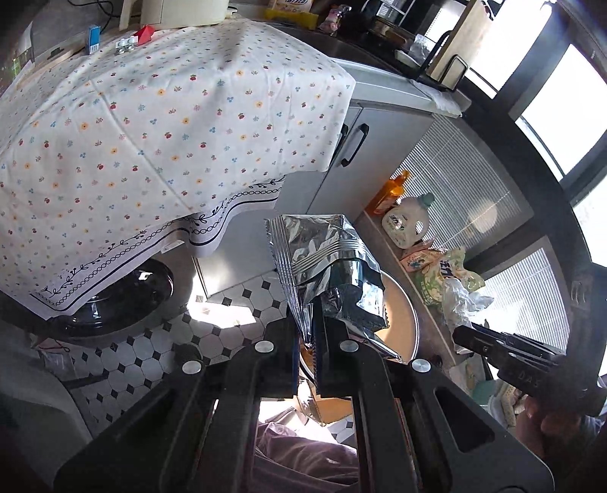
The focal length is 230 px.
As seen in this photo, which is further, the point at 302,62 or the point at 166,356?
the point at 166,356

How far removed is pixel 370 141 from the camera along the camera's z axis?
48.6cm

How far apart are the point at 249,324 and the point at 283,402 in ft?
1.258

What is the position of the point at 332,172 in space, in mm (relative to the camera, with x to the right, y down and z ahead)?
(71, -168, 536)

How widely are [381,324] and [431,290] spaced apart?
786 mm

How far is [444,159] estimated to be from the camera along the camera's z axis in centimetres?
68.1

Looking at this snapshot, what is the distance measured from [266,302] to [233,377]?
99.9cm

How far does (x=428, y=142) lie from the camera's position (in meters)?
0.708

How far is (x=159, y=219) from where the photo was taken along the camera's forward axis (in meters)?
0.285

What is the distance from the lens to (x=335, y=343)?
0.271 ft

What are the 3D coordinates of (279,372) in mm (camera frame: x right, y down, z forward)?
(-8, 44, 70)

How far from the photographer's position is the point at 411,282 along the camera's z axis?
83.9cm

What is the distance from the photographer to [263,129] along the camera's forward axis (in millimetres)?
274

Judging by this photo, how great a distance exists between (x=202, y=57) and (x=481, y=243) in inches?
36.38

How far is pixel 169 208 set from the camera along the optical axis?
0.924ft

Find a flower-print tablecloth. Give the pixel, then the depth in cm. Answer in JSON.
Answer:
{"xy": [152, 114], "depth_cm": 17.4}

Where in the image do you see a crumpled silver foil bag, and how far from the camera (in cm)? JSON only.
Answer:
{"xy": [323, 258], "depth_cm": 11.9}

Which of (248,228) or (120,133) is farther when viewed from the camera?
(248,228)
